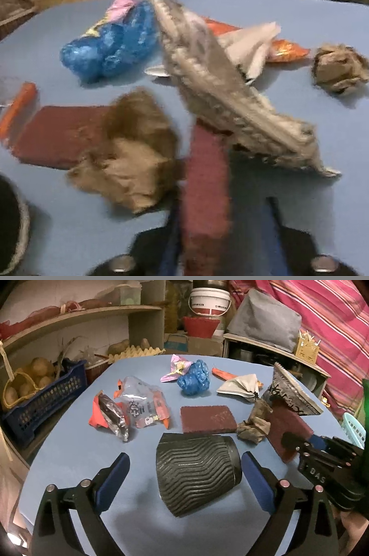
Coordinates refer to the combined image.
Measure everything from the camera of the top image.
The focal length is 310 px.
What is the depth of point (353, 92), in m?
0.24
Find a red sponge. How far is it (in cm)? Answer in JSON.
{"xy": [206, 198], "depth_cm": 9.4}
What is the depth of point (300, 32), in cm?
33.6
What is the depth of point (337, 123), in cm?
21.4
